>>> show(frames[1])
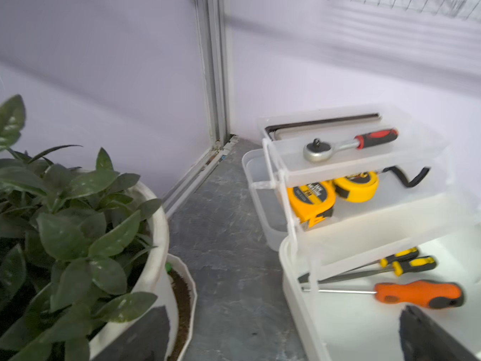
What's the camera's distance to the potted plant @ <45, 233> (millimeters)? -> It's roughly 119 mm from the lens.
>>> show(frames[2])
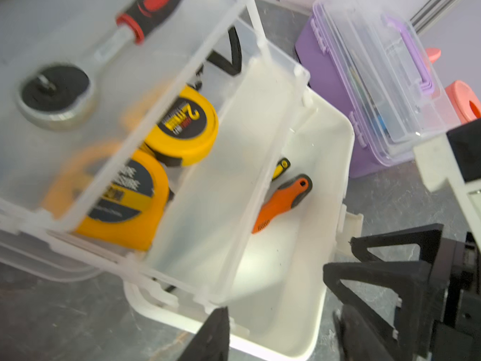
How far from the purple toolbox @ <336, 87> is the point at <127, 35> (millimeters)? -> Somewhere around 280 mm.
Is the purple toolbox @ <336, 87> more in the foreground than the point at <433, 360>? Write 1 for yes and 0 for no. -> 0
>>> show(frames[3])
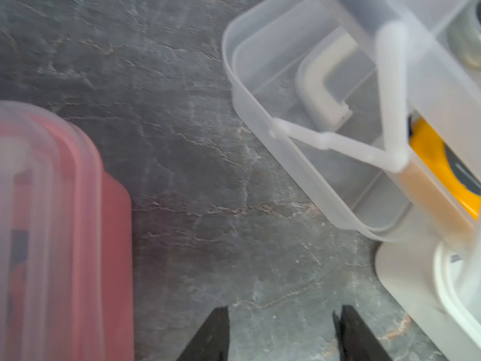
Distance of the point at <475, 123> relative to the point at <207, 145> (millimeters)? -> That's roughly 159 mm.
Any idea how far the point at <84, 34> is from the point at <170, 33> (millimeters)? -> About 59 mm, straight-line.
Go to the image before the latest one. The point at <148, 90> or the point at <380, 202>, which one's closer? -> That's the point at <148, 90>.
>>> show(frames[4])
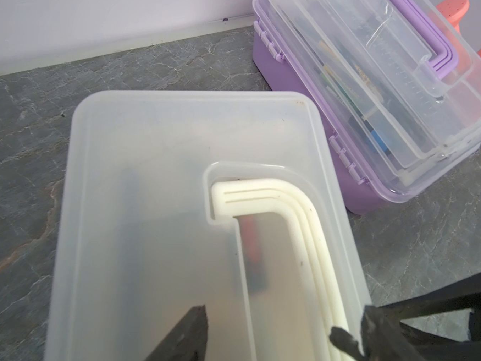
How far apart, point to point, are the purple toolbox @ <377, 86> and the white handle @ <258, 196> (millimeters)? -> The distance is about 149 mm.
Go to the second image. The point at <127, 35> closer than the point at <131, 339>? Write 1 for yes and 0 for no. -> 1
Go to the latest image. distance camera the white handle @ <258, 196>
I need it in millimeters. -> Somewhere near 125 mm.
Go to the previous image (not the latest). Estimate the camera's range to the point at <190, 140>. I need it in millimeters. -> The camera is 190 mm from the point at <190, 140>.
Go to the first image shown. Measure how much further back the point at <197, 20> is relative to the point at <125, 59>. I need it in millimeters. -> Close to 84 mm.
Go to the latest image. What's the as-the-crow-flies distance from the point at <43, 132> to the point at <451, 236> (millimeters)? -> It's about 471 mm.
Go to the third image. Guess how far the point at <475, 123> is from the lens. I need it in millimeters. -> Roughly 66 mm from the viewpoint.
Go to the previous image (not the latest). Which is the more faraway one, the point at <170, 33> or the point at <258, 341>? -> It's the point at <170, 33>.
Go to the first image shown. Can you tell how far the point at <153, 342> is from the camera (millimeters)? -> Depth: 90 mm.
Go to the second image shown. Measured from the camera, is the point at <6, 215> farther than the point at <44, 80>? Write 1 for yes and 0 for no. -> 0
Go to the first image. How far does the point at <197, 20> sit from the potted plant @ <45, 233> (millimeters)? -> My estimate is 408 mm.
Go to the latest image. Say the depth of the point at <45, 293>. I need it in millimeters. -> The point at <45, 293> sits about 219 mm away.
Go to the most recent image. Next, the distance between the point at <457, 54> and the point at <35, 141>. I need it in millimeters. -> approx 415 mm
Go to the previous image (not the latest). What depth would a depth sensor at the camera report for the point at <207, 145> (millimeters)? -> It's roughly 190 mm from the lens.
